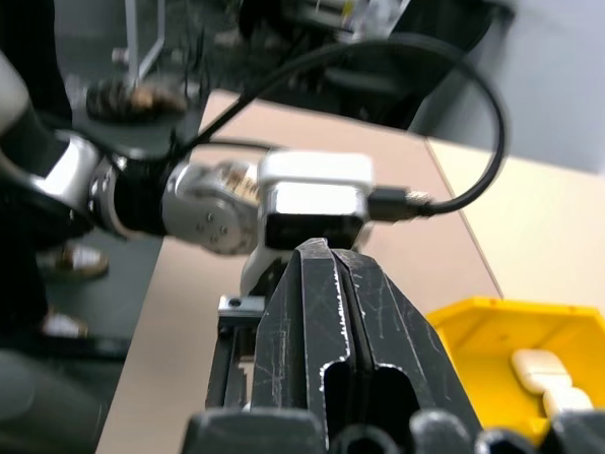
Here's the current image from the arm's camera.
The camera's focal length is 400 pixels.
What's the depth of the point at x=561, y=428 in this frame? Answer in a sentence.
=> In camera coordinates, the point at x=561, y=428 has a depth of 1.7 inches.
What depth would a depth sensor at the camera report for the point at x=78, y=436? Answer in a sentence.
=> The estimated depth of the point at x=78, y=436 from the camera is 16.2 inches.
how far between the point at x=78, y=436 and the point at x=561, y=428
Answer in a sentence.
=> Going straight from the point at x=78, y=436 to the point at x=561, y=428 covers 19.4 inches.
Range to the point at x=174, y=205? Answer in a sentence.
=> In this image, the depth of the point at x=174, y=205 is roughly 10.4 inches.
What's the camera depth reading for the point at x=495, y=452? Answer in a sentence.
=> The range from the camera to the point at x=495, y=452 is 1.9 inches.
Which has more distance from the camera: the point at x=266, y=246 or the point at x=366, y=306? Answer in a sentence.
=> In terms of distance to the camera, between the point at x=366, y=306 and the point at x=266, y=246 the larger belongs to the point at x=266, y=246.
